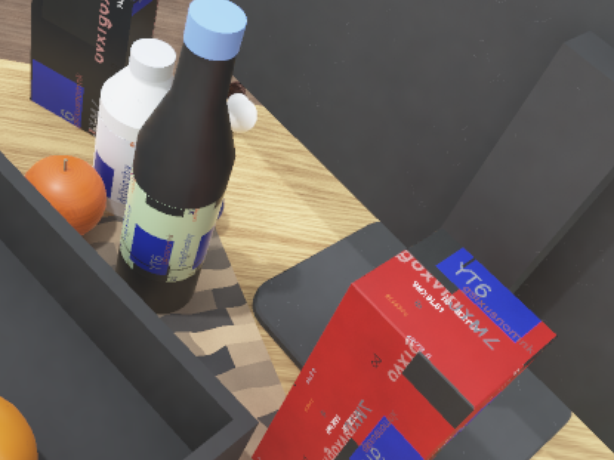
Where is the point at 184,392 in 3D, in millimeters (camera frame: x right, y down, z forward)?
(-73, 97, 451)

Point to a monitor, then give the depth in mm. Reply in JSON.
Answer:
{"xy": [558, 191], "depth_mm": 408}

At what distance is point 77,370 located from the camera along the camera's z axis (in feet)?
1.615

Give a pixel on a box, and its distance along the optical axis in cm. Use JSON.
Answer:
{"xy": [89, 9], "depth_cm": 55.6}

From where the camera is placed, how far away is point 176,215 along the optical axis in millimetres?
463

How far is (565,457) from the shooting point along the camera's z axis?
22.40 inches

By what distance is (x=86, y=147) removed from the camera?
2.062 feet

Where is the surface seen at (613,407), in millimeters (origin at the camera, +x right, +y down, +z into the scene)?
(183, 107, 466)

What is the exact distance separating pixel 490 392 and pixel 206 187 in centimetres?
20.5

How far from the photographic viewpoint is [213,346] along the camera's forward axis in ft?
1.768

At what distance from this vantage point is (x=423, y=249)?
1.243 feet

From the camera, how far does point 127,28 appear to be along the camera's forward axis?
0.551 m

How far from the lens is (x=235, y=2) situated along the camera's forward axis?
1.880 ft
